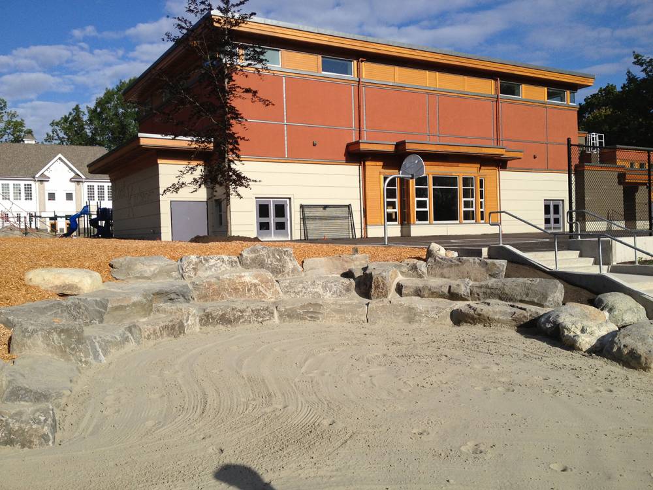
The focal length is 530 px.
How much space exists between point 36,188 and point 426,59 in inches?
1743

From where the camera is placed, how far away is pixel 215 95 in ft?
61.7

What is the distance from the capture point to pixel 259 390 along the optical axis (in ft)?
18.9

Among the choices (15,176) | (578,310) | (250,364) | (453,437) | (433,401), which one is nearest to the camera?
(453,437)

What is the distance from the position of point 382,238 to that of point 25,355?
61.0ft

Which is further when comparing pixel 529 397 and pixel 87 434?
pixel 529 397

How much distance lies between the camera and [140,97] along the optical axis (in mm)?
29672

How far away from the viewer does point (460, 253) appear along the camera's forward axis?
11.7 meters

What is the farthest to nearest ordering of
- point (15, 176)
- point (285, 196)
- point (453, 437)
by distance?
point (15, 176) > point (285, 196) > point (453, 437)

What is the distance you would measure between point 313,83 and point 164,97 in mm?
8554

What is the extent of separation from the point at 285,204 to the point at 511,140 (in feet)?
44.3

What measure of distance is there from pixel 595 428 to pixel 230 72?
16.1 m

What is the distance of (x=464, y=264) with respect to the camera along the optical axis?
10.4 m

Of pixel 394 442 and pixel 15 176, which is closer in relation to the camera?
pixel 394 442

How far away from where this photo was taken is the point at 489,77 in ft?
90.5

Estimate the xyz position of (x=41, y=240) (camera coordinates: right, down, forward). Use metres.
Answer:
(-5.82, -0.09, 10.78)

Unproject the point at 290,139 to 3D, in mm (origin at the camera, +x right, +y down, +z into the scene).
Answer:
(-1527, -4524, 22641)

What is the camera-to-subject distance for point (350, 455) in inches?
167

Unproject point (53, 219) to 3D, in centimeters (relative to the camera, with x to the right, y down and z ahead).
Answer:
(-2309, -218, 4459)

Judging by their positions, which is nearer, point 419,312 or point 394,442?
point 394,442

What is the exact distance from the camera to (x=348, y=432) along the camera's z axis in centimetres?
470

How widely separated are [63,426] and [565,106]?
31.2 meters

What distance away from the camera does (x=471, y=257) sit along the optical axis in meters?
11.2
